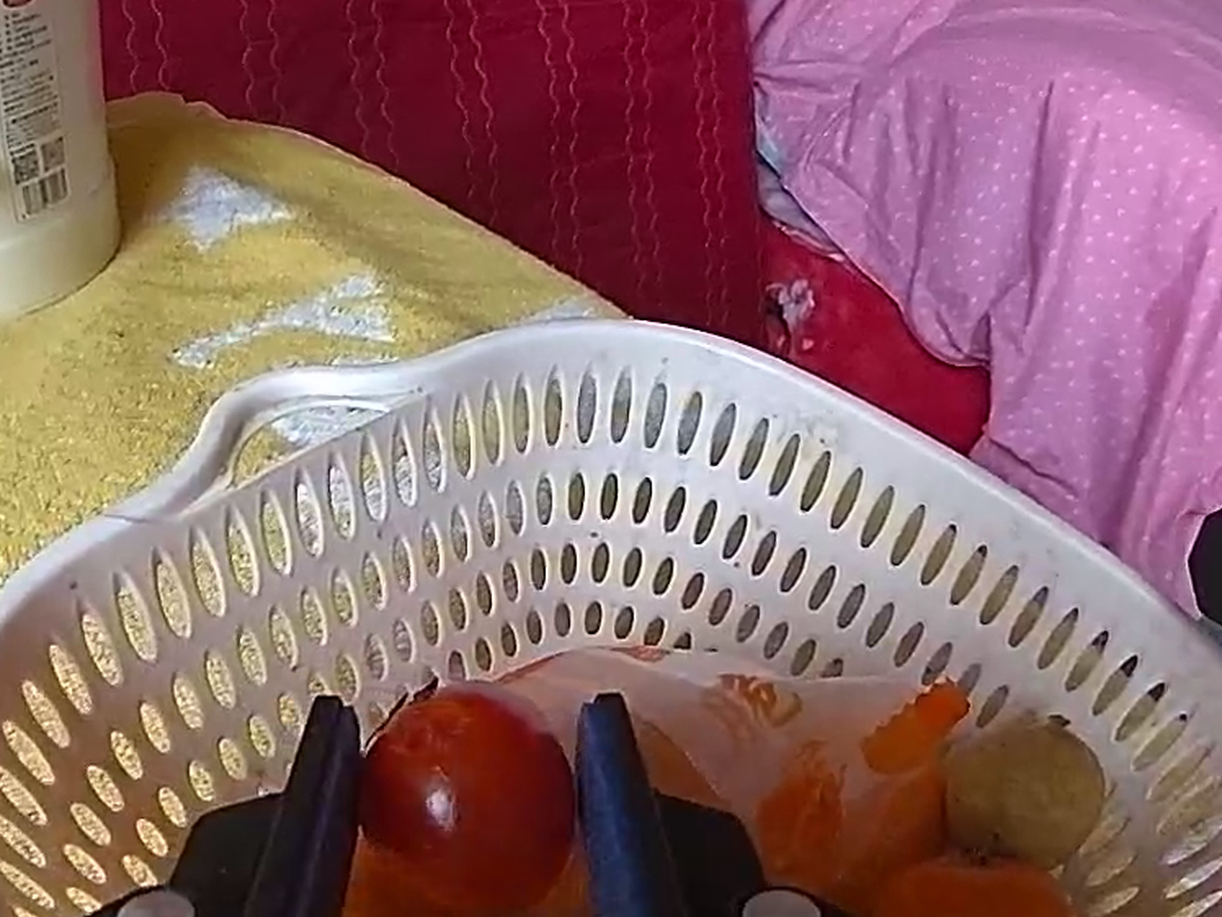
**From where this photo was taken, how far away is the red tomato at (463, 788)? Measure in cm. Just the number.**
11.4

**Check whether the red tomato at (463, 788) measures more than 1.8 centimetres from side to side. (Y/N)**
Y

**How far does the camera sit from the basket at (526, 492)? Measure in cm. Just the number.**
19.7

